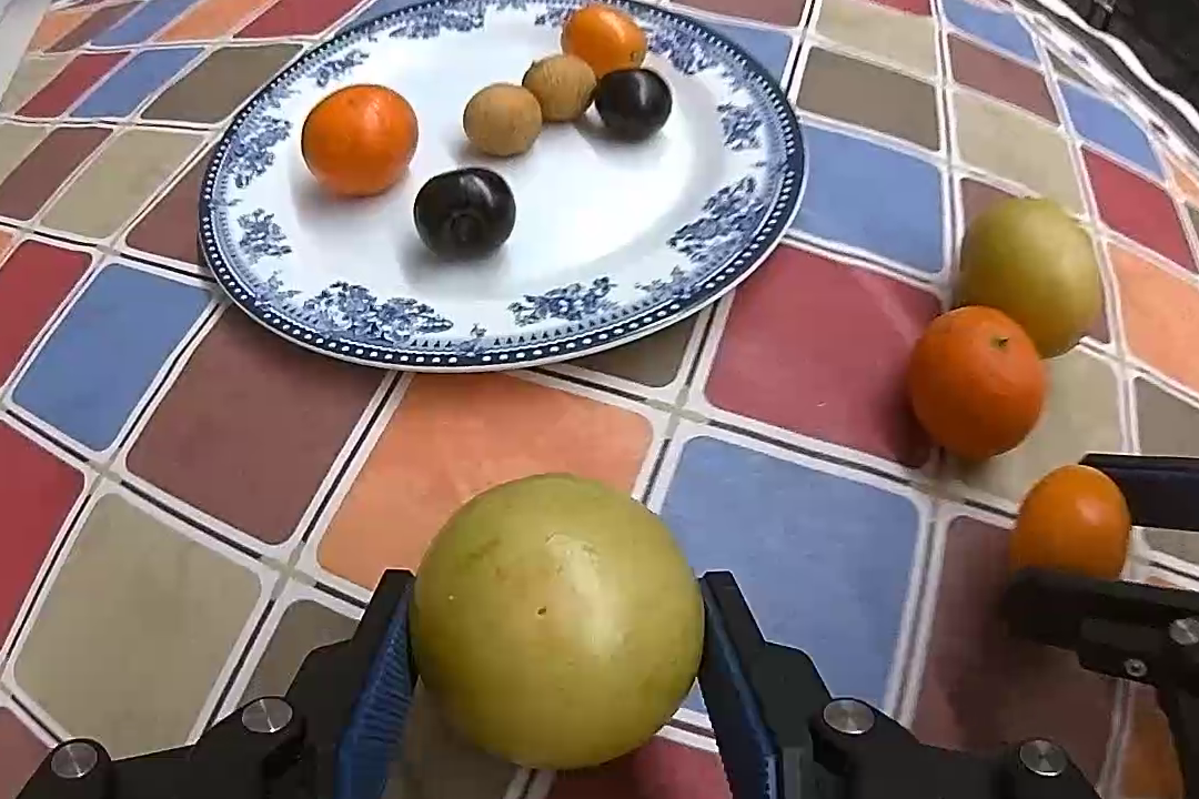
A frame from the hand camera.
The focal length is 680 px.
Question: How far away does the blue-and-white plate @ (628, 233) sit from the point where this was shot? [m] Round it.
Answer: 0.21 metres

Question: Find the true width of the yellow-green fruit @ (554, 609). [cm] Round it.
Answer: 4 centimetres

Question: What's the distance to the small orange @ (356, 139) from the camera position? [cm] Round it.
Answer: 20 centimetres

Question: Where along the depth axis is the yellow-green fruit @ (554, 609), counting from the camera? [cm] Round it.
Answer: 9 centimetres

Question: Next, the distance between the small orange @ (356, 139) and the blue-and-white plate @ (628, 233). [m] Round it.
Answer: 0.09 metres

